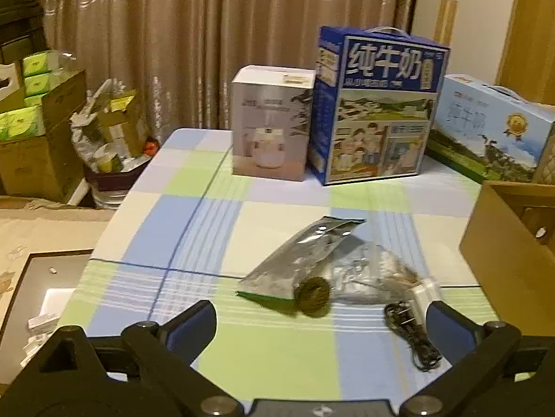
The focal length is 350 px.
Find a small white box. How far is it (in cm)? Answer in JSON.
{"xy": [272, 98], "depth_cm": 55.5}
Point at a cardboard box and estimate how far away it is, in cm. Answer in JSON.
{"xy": [377, 85], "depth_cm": 56.2}
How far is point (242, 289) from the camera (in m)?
0.42
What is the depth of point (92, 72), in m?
1.37
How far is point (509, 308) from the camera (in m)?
0.41
